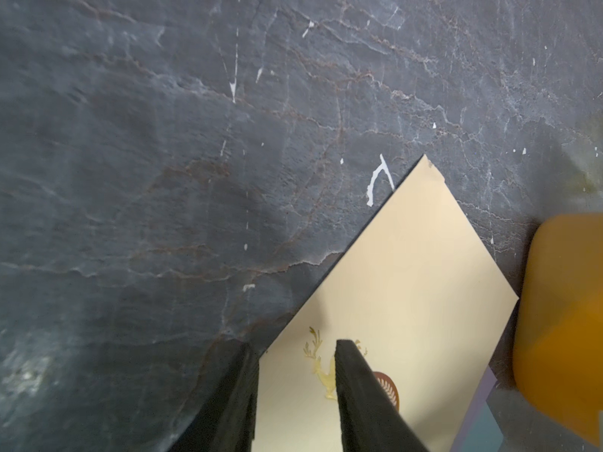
### In this wrist-cam shot, is the storage box at column 580, row 313 on the left or the right side of the fingers? Tell me briefly.
Easy: right.

### Guess how far the storage box at column 580, row 313 is from the lens. (in inches) Tell me briefly.
Close to 5.8 in.

### Tell me the horizontal and vertical moves to align the end effector with the cream envelope at column 405, row 273. (in inches) Tell me briefly.
Just 2.3 in to the right and 0.1 in up.

### How far to go forward till I'm level with the cream envelope at column 405, row 273 (inches)? Tell me briefly.
Estimated 1.8 in.

